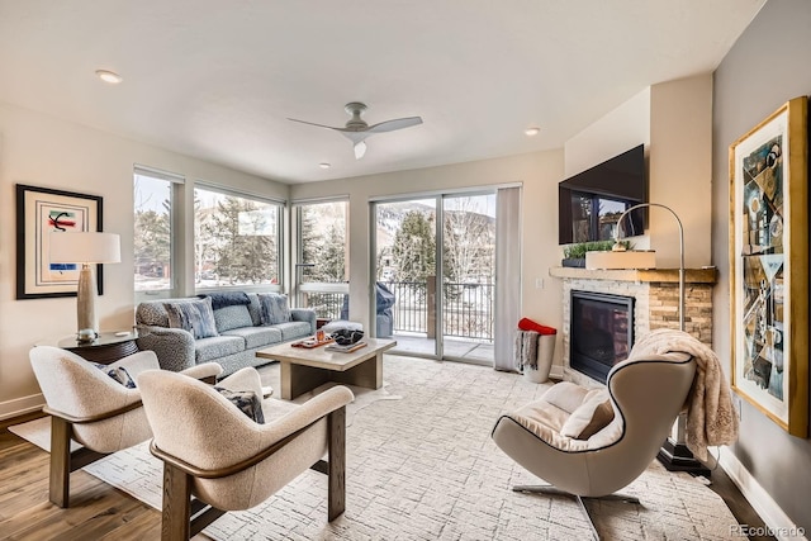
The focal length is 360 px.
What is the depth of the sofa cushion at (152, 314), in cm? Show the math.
Edge pixels: (135, 314), (168, 314)
Actual size ≈ 34.1 cm
Size in pixels = 168 - 135 = 33 px
Distance = focal length · actual size / size in pixels = 360 · 34.1 / 33 = 372.0 cm
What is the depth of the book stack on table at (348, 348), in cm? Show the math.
Edge pixels: (324, 348), (367, 345)
Actual size ≈ 41.2 cm
Size in pixels = √((367 - 324)² + (348 - 345)²) = 43 px
Distance = focal length · actual size / size in pixels = 360 · 41.2 / 43 = 344.9 cm
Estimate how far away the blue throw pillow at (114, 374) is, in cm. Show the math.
Edge pixels: (93, 362), (132, 388)
Actual size ≈ 27.5 cm
Size in pixels = √((132 - 93)² + (388 - 362)²) = 47 px
Distance = focal length · actual size / size in pixels = 360 · 27.5 / 47 = 210.6 cm
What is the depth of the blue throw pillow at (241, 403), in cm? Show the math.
Edge pixels: (216, 386), (262, 424)
Actual size ≈ 26.8 cm
Size in pixels = √((262 - 216)² + (424 - 386)²) = 60 px
Distance = focal length · actual size / size in pixels = 360 · 26.8 / 60 = 160.8 cm
